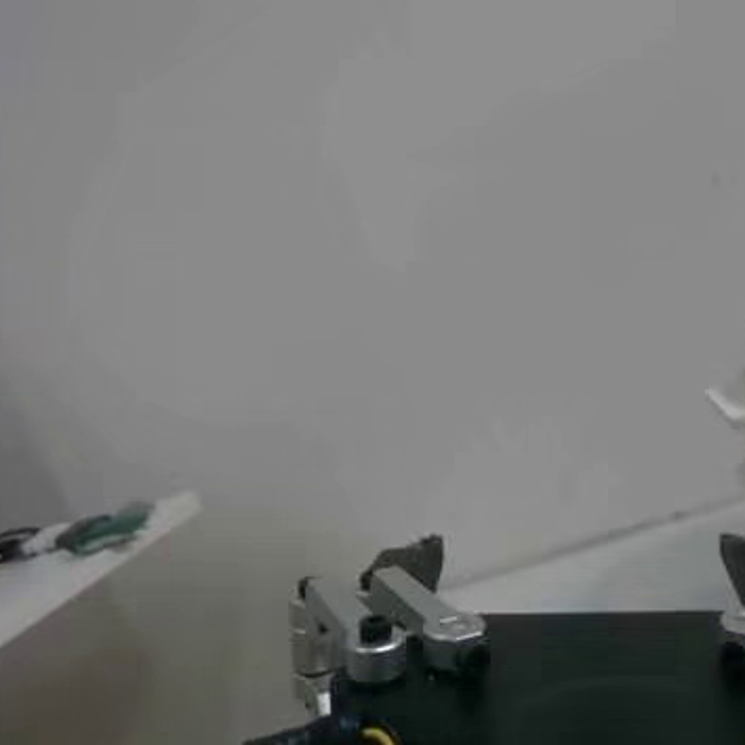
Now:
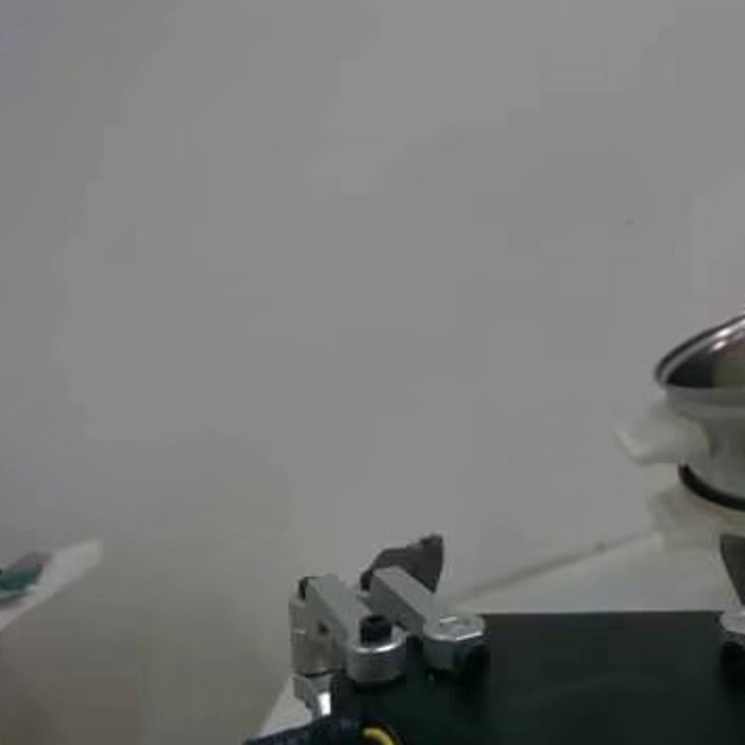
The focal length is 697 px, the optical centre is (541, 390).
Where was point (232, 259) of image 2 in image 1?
[319, 221]
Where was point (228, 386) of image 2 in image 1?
[315, 346]
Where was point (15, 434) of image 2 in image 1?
[121, 390]
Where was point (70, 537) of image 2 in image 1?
[170, 489]
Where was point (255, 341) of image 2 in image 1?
[341, 303]
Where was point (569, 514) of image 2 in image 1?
[648, 480]
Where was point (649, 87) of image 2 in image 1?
[742, 35]
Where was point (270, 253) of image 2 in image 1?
[355, 215]
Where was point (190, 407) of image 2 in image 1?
[279, 366]
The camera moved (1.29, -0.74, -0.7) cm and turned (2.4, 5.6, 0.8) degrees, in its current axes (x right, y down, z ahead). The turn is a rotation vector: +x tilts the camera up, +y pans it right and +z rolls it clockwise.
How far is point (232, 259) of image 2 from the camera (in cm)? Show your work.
In image 1: (319, 221)
Lens distortion: small
Corrected for the turn = (319, 221) rotated by (-2.4, -5.6, -0.8) degrees = (242, 250)
Shift in x = 242 - 232 = 10 px
Pixels from centre = 242 - 541 = -299 px
Depth = (focal length * move right - pixels from centre * move ahead) / shift = (697 * 1.29 - (-299) * (-0.7)) / 10 = (899.13 - 209.3) / 10 = 689.83 / 10 = 69.0 cm
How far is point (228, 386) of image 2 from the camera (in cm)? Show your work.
In image 1: (315, 346)
Lens distortion: small
Corrected for the turn = (315, 346) rotated by (-2.4, -5.6, -0.8) degrees = (237, 378)
Shift in x = 237 - 228 = 9 px, too small to triangulate
Estimated depth: about 72.5 cm
